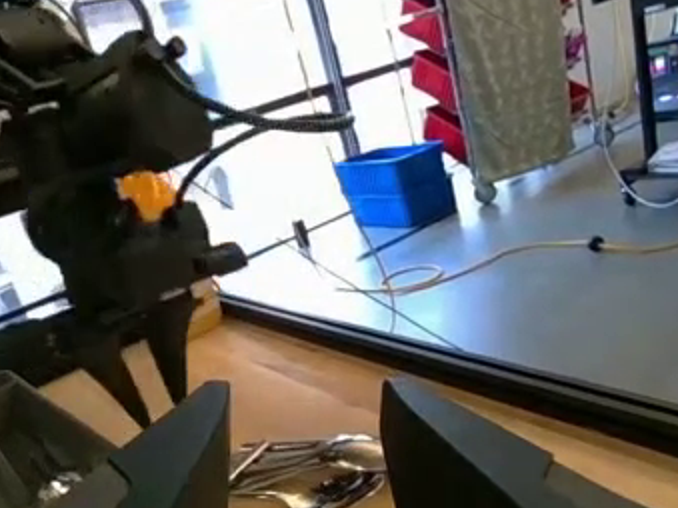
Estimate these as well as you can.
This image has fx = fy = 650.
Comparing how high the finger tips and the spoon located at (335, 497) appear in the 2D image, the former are higher.
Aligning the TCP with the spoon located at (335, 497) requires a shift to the right.
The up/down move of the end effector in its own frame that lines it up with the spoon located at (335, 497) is 196 mm down.
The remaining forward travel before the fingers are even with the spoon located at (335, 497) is 233 mm.
